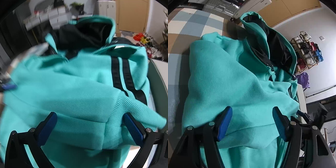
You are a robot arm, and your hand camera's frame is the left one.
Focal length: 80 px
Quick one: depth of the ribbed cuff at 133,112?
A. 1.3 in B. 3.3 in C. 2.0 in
B.

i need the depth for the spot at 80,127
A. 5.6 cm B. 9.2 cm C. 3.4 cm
B.

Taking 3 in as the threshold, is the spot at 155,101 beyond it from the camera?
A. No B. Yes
B.

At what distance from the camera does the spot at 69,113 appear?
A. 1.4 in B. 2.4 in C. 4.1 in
C.

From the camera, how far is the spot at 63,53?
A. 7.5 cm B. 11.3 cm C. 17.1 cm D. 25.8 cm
D.

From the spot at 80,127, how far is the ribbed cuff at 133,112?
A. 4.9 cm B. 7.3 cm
B.

